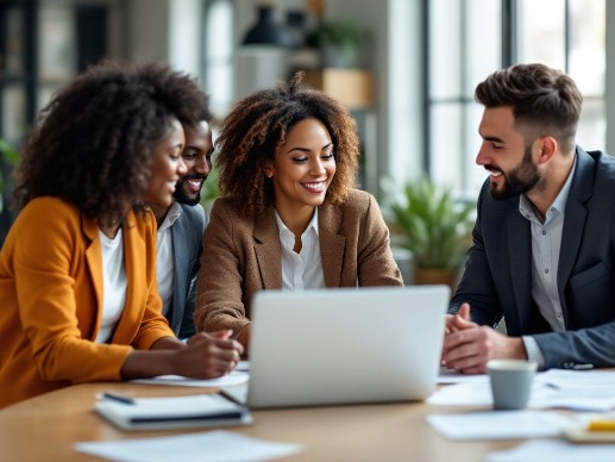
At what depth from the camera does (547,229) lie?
2.69 metres

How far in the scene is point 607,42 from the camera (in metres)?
4.61

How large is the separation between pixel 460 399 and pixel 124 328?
77 centimetres

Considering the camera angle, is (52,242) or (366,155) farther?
(366,155)

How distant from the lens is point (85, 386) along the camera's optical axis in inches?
84.3

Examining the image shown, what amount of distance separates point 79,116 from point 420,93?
4635mm

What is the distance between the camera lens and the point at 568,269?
2.57 m

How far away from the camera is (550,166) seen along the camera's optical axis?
8.75ft

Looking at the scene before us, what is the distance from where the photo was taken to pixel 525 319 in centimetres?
272

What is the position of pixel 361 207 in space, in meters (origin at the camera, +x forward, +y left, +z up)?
(2.98, -0.13, 0.06)

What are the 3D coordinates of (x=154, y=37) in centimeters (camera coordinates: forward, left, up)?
(1000, 129, 162)

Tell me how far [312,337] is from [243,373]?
0.40 m

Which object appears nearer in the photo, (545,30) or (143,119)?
(143,119)

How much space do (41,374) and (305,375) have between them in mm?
599

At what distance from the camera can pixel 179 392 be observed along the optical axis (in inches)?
81.5

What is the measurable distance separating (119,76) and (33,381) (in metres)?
0.63

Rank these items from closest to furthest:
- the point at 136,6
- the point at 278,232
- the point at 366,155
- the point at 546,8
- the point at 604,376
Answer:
the point at 604,376 < the point at 278,232 < the point at 546,8 < the point at 366,155 < the point at 136,6

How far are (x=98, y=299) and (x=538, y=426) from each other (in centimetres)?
94

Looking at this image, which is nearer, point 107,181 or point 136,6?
point 107,181

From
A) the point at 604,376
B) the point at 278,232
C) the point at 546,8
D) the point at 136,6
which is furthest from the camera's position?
the point at 136,6

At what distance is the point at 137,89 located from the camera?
2.38 m

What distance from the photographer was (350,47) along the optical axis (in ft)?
22.1

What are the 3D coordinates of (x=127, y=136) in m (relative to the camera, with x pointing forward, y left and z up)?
(2.31, 0.35, 0.18)
